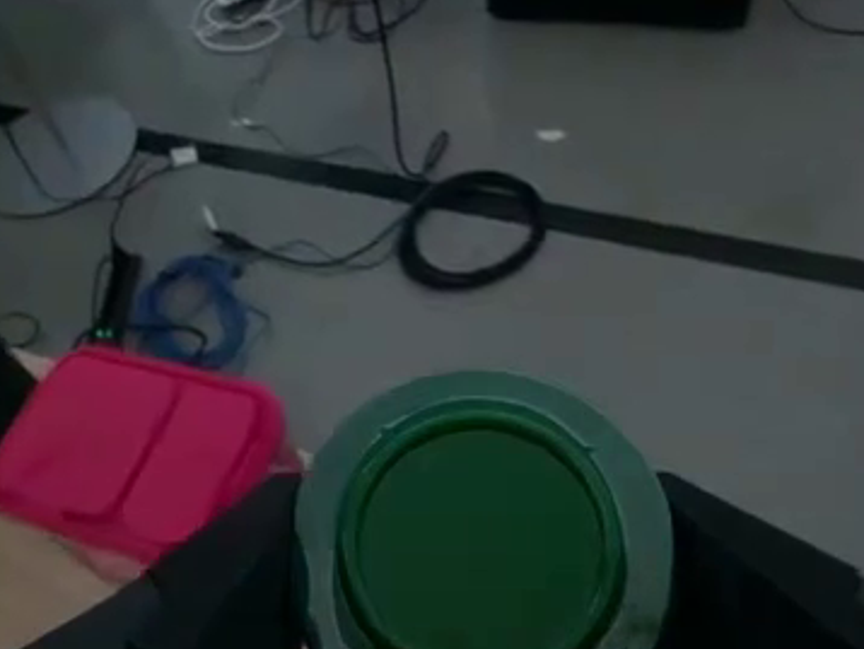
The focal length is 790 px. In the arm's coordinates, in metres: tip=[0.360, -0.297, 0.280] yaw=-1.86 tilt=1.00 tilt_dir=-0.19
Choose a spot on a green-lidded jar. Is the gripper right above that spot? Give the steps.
Green-lidded jar: pixel (481, 544)
Going straight down, the gripper lands at: (474, 505)
Gap right in the picture: about 0.001 m
Gap up in the picture: about -0.014 m
Picture right, in the arm's axes = (cos(yaw), sin(yaw)) = (cos(-1.86), sin(-1.86)) = (-0.285, -0.958)
Picture up, in the arm's axes = (-sin(yaw), cos(yaw)) = (0.958, -0.285)
Move = gap right * picture right + gap up * picture up = 0.001 * (-0.285, -0.958) + (-0.014) * (0.958, -0.285) = (-0.014, 0.003) m
New position = tip + move = (0.360, -0.297) + (-0.014, 0.003) = (0.346, -0.294) m
Distance to move = sqrt((-0.014)^2 + 0.003^2) = 0.014 m
Lined up (within 0.02 m)? 0.014 < 0.02, so yes
